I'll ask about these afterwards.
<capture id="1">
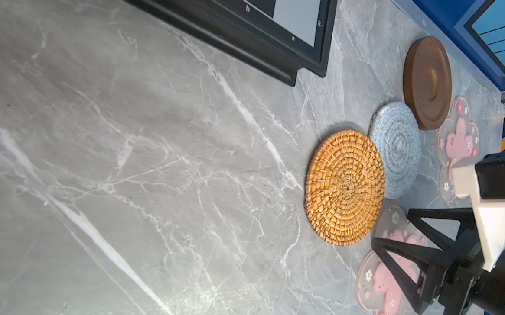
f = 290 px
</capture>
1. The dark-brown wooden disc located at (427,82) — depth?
About 0.358 m
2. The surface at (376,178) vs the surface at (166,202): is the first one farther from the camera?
Yes
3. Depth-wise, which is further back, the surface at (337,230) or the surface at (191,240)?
The surface at (337,230)
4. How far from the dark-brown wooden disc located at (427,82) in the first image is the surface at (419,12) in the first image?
About 0.091 m
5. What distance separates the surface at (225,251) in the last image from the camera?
About 0.214 m
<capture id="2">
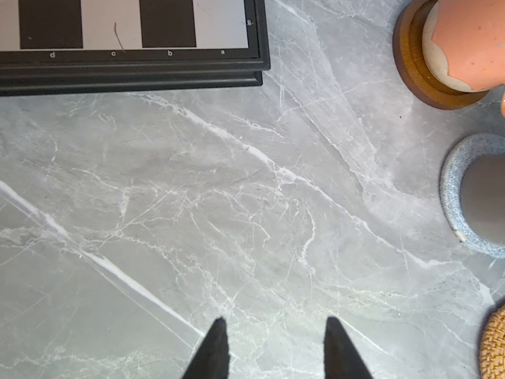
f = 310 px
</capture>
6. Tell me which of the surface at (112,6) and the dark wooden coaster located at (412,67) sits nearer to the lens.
The surface at (112,6)
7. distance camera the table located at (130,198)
About 0.244 m
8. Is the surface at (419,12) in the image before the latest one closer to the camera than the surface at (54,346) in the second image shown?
No
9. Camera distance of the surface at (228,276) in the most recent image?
About 0.253 m
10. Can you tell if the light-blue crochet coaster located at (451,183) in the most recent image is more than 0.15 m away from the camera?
Yes
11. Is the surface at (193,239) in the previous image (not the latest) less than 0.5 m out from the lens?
Yes
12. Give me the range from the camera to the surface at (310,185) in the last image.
About 0.262 m
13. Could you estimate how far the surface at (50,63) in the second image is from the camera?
About 0.203 m
